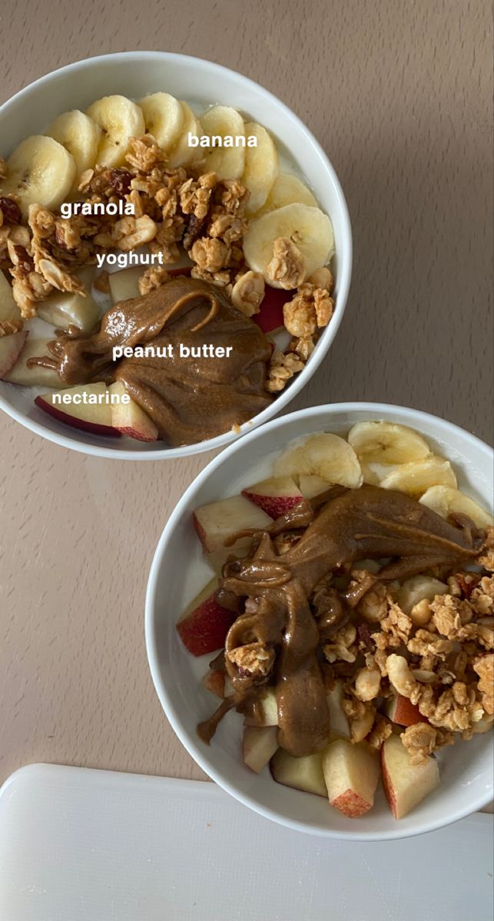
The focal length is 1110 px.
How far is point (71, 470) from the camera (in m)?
0.423
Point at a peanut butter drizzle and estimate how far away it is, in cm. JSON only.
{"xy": [175, 377], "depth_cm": 39.0}
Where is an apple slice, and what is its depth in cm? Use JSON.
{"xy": [406, 777], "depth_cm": 37.9}
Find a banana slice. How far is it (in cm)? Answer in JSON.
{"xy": [259, 166], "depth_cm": 40.4}
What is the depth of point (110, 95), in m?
0.410
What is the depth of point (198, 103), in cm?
41.5
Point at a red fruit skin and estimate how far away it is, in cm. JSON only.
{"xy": [77, 420], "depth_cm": 39.9}
